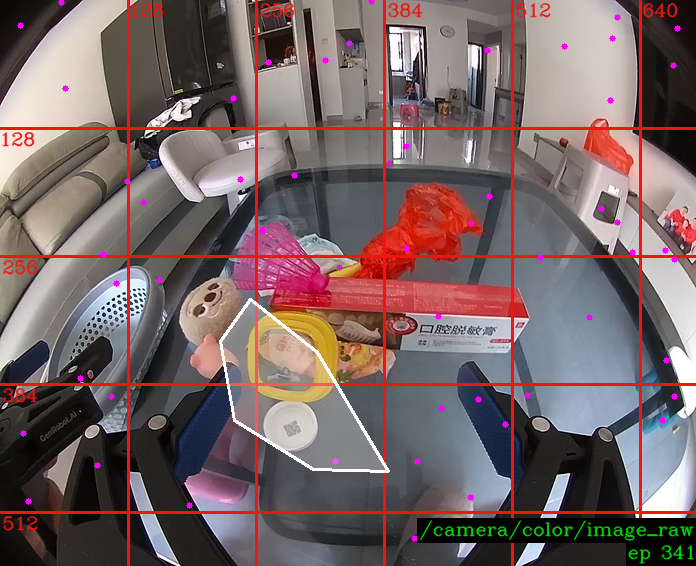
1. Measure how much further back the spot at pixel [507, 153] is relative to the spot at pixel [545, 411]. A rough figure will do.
Seen from the camera, the spot at pixel [507, 153] lies further off than the spot at pixel [545, 411] by about 88in.
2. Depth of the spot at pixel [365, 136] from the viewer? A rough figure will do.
In this image, the depth of the spot at pixel [365, 136] is roughly 104in.
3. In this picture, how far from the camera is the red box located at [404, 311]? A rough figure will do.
From where the picture was taken, the red box located at [404, 311] is about 7in away.
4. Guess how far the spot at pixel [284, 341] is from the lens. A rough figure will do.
The spot at pixel [284, 341] is at a depth of 9in.
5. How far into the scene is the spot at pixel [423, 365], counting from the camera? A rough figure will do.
In this image, the depth of the spot at pixel [423, 365] is roughly 9in.
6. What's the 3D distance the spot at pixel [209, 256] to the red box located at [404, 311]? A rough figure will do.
From the spot at pixel [209, 256] to the red box located at [404, 311] it is 12in.
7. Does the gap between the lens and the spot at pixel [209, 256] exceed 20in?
no
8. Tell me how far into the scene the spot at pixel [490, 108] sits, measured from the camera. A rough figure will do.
The distance from the camera to the spot at pixel [490, 108] comes out to 149in.
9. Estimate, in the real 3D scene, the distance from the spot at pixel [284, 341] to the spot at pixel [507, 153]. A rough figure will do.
Between the spot at pixel [284, 341] and the spot at pixel [507, 153], the distance is 133in.
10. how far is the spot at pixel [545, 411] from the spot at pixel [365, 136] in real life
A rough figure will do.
A straight line from the spot at pixel [365, 136] to the spot at pixel [545, 411] would be 124in long.
